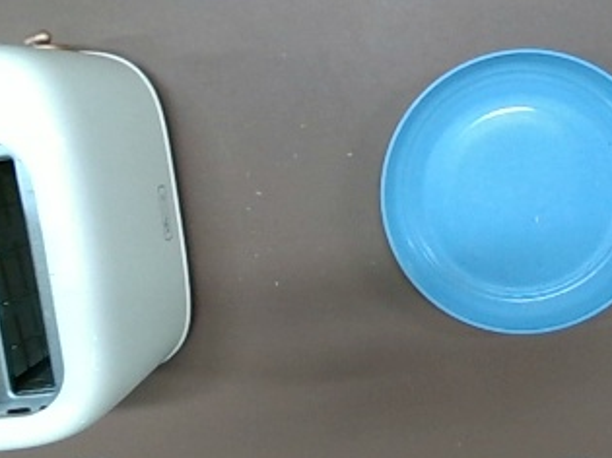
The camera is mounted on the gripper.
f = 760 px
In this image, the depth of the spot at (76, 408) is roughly 16.8 inches.
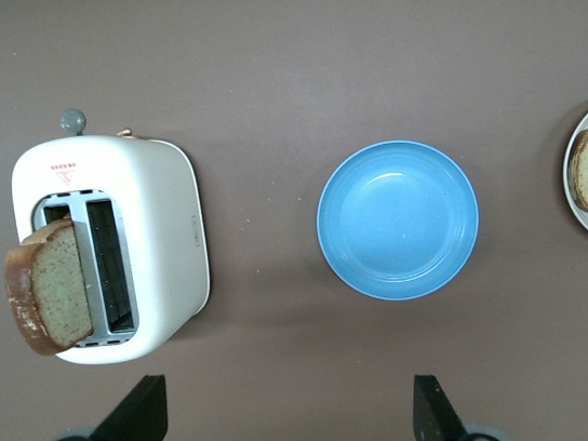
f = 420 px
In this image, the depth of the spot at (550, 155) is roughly 20.0 inches.
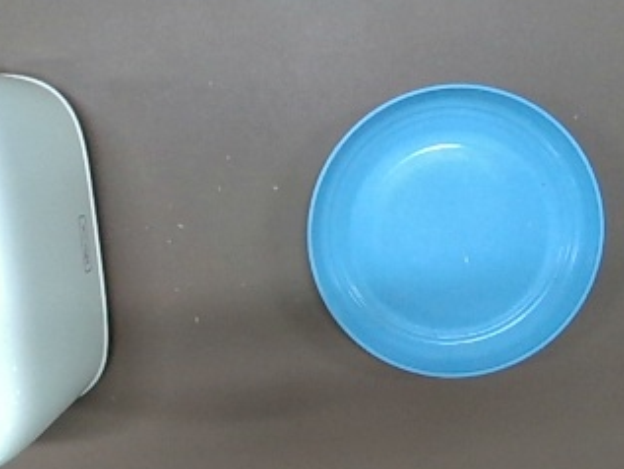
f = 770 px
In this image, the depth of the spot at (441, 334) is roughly 21.3 inches.
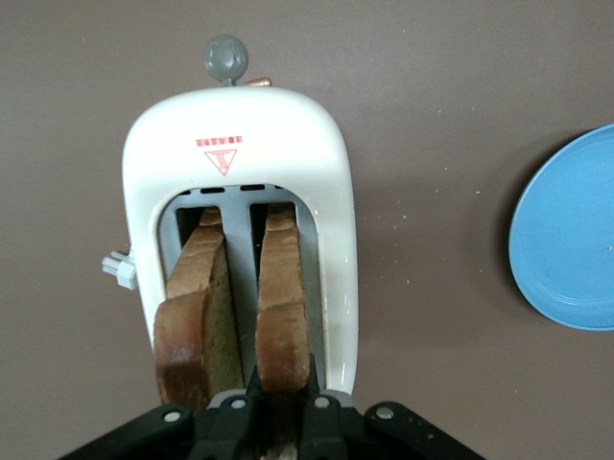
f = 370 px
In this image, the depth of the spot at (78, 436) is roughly 17.7 inches.
